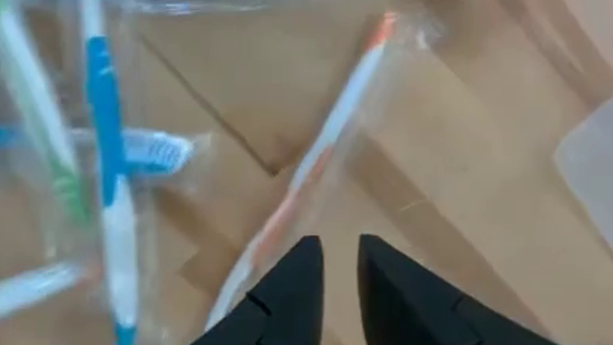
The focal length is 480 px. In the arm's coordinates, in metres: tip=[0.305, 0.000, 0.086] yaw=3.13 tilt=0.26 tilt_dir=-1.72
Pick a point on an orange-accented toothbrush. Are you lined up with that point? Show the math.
Orange-accented toothbrush: at (307, 170)
Going straight down, the gripper lands at: (321, 200)
Gap right in the image ~ -0.006 m
Gap up in the image ~ 0.013 m
Image right, in the arm's axes = (cos(yaw), sin(yaw)) = (cos(3.13), sin(3.13)) = (-1.000, 0.012)
Image up, in the arm's axes = (-sin(yaw), cos(yaw)) = (-0.012, -1.000)
Move = gap right * image right + gap up * image up = -0.006 * (-1.000, 0.012) + 0.013 * (-0.012, -1.000) = (0.006, -0.013) m
Goal = tip + move = (0.305, 0.000) + (0.006, -0.013) = (0.311, -0.013) m
Length of the move = sqrt(0.006**2 + (-0.013)**2) = 0.014 m
Lined up (within 0.02 m)? 0.014 < 0.02, so yes
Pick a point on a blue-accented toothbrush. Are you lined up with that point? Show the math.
Blue-accented toothbrush: at (102, 110)
Going straight down, the gripper lands at: (321, 200)
Gap right in the image ~ -0.080 m
Gap up in the image ~ 0.037 m
Image right, in the arm's axes = (cos(yaw), sin(yaw)) = (cos(3.13), sin(3.13)) = (-1.000, 0.012)
Image up, in the arm's axes = (-sin(yaw), cos(yaw)) = (-0.012, -1.000)
Move = gap right * image right + gap up * image up = -0.080 * (-1.000, 0.012) + 0.037 * (-0.012, -1.000) = (0.080, -0.038) m
Goal = tip + move = (0.305, 0.000) + (0.080, -0.038) = (0.385, -0.038) m
Length of the move = sqrt(0.080**2 + (-0.038)**2) = 0.089 m
Lined up (within 0.02 m)? 0.089 >= 0.02, so no
